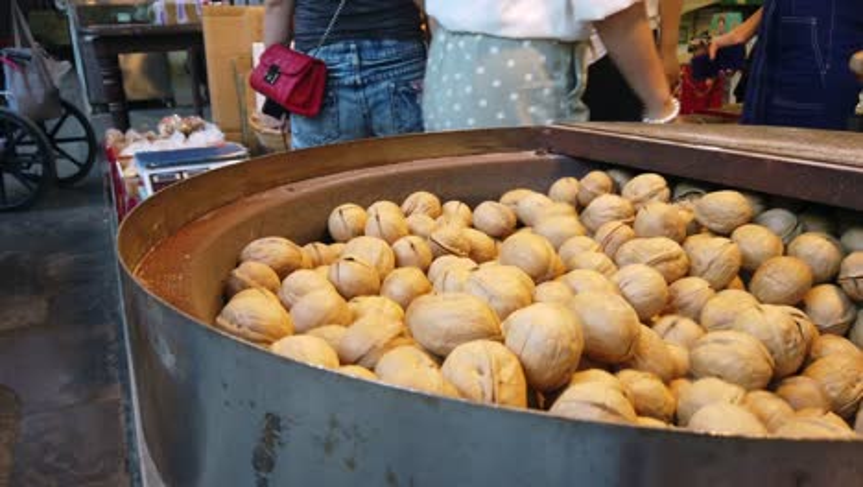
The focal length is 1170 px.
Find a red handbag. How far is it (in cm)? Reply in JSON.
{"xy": [290, 80], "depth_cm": 279.1}
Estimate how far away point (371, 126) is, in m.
2.907
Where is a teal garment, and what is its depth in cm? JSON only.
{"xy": [502, 82], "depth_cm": 252.7}
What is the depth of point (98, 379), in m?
3.485
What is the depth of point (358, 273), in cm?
198.0
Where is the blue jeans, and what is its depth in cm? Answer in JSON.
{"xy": [366, 93], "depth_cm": 286.1}
